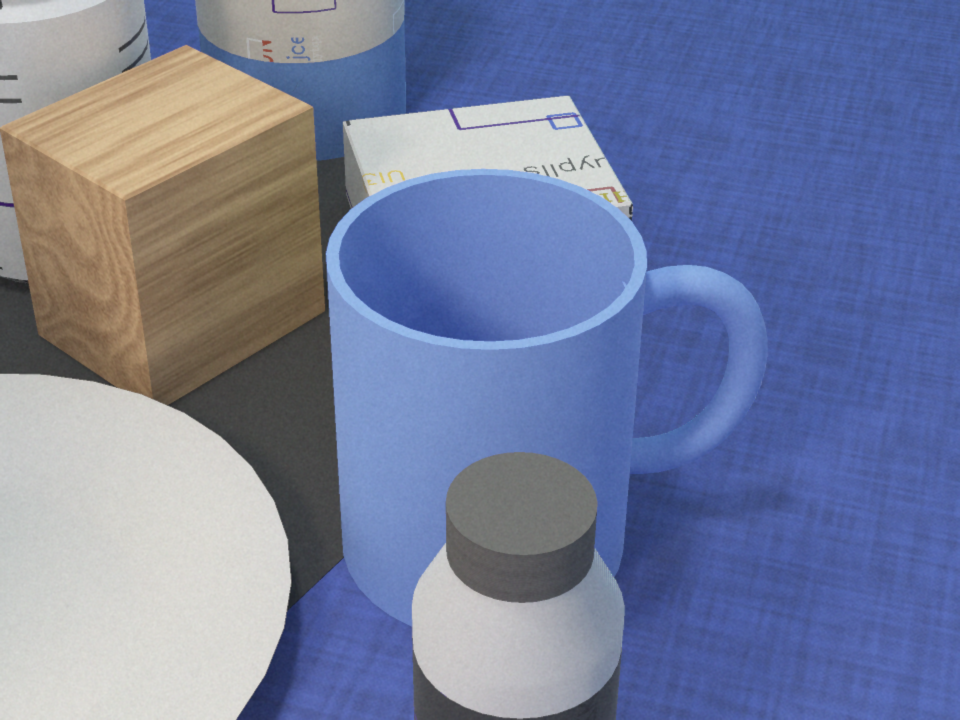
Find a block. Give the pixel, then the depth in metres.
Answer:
(168,221), 0.473 metres

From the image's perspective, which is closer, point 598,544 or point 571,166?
point 598,544

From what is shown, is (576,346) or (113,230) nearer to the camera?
(576,346)

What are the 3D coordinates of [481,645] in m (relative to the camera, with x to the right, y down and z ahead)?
(0.000, 0.056, 0.334)

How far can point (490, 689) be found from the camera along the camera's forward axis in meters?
0.336

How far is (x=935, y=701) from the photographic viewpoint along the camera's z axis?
418mm

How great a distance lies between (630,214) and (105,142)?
16.8 cm

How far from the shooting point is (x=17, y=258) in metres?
0.542

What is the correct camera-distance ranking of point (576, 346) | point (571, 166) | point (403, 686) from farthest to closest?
point (571, 166) > point (403, 686) > point (576, 346)

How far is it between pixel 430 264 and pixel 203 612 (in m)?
0.107

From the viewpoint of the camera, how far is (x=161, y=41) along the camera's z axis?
69.3 cm

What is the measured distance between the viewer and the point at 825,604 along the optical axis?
0.444 metres

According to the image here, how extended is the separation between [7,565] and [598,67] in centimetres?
33.6

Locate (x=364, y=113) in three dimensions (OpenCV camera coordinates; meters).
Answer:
(-0.042, -0.090, 0.616)

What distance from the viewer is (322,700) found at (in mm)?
417

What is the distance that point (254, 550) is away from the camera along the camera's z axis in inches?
17.23

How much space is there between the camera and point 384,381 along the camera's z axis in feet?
1.283

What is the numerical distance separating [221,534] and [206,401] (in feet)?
0.240
